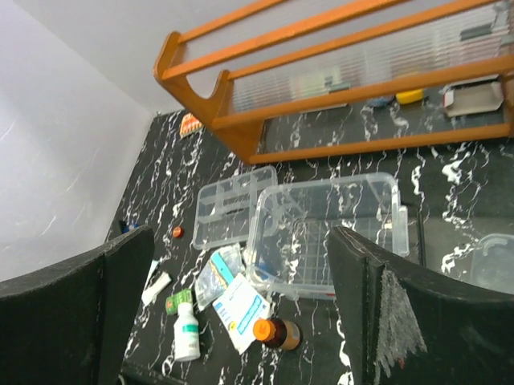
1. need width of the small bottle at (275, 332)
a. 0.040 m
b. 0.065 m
a
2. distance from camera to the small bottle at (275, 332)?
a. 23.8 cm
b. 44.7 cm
b
